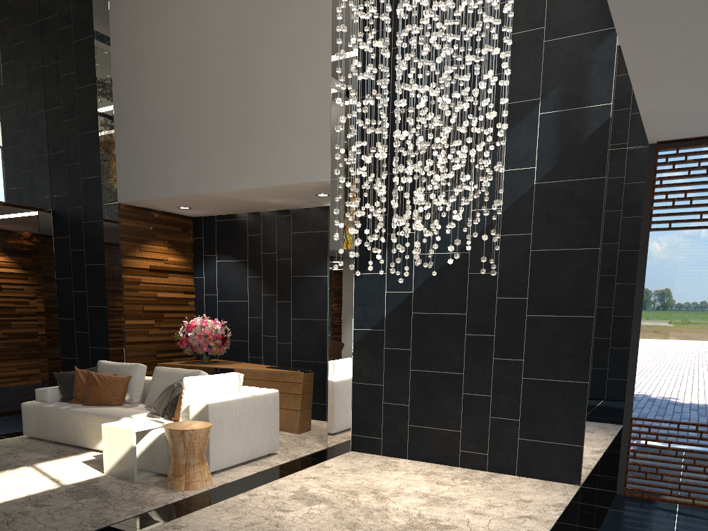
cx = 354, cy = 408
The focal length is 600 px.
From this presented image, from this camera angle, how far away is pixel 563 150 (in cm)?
495

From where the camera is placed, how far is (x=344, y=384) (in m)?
6.31

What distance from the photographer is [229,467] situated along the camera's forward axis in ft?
18.4

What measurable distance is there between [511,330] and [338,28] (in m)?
2.77

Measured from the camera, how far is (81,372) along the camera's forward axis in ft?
21.6

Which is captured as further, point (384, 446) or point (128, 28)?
point (128, 28)

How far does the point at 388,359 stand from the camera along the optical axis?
19.7 feet

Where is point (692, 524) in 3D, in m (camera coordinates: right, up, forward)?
(2.47, -0.84, 4.34)

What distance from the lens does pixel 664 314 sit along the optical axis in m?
4.74

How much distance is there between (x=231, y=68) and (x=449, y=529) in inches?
216

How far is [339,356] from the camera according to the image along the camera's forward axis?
629cm

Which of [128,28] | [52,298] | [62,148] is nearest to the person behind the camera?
[128,28]

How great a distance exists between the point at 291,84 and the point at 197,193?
1.66m

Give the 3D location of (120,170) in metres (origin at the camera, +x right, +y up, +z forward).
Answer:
(-2.95, 3.01, 7.53)

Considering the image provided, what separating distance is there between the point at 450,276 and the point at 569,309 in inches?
44.2

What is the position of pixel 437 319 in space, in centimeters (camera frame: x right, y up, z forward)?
(80, 85, 570)

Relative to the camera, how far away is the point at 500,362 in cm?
545

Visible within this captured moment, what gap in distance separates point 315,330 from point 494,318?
3.09m

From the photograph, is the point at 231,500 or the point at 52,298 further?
the point at 52,298

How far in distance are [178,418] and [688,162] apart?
15.5 ft

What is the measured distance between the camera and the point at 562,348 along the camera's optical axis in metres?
5.17

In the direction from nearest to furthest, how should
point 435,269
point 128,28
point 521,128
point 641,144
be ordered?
point 641,144 → point 521,128 → point 435,269 → point 128,28

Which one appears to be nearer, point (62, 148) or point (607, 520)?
point (607, 520)
